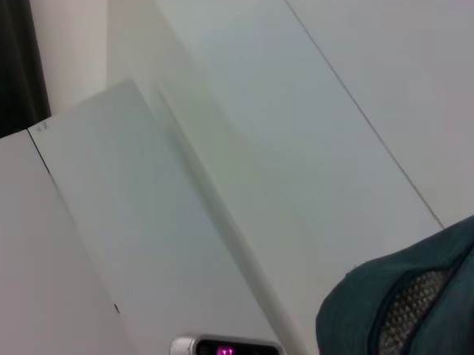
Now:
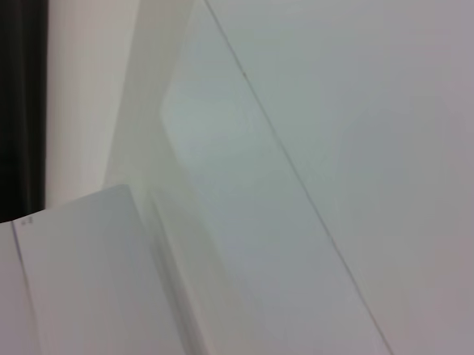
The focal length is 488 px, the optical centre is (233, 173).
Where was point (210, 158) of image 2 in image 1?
[211, 31]
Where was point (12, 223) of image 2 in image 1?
[28, 132]
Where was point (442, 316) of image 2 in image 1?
[456, 139]
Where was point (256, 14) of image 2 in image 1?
out of view
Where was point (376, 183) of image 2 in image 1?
[384, 20]
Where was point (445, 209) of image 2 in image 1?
[455, 31]
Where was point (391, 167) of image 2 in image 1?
out of view
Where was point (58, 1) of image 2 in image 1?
out of view
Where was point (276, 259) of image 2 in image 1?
[290, 120]
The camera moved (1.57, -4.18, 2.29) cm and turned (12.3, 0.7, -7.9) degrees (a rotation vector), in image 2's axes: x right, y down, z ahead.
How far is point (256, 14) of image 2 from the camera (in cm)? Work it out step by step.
In image 1: out of view, so can't triangulate
Depth ~ 79.5 cm
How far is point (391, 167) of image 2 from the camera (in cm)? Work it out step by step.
In image 1: out of view, so can't triangulate
Depth ~ 60.4 cm
